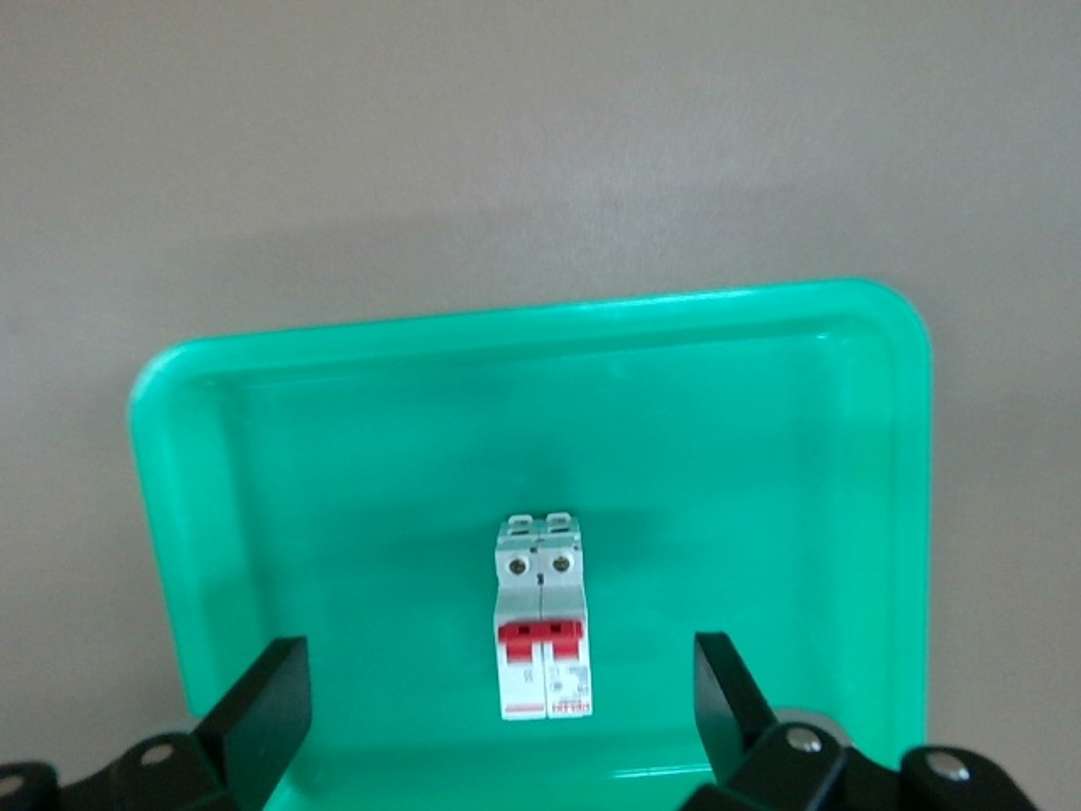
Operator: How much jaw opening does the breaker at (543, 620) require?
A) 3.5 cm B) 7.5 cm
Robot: A
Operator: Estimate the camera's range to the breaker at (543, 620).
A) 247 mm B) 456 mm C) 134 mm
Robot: A
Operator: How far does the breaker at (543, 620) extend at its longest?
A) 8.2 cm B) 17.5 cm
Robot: A
